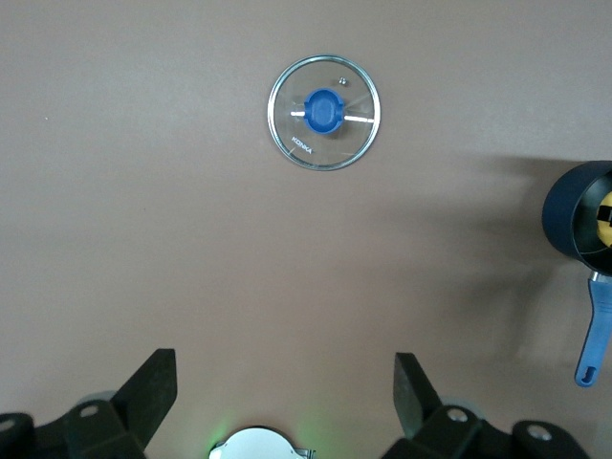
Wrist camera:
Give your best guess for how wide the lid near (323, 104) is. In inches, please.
6.8 in, roughly.
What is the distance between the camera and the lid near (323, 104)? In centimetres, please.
52.0 cm or so.
